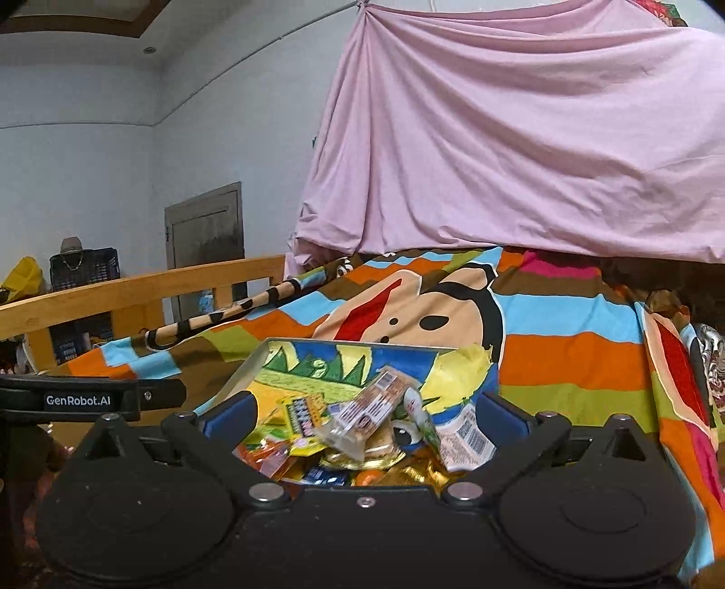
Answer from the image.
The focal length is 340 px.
Input: Depth estimate for pixel (268, 414), please. (Unit: inches)
Output: ~16.6 inches
Input: From the viewpoint of this shot, is pixel (235, 380) under 11 inches away?
Output: no
Input: Pixel (599, 106) is how far from the camera in inches?
Output: ~17.2 inches
Input: As seen in the photo, which lies farther from the camera: pixel (256, 243) or pixel (365, 72)?
Output: pixel (256, 243)
Input: Is pixel (355, 28) further back in the scene than pixel (531, 236)?
Output: yes
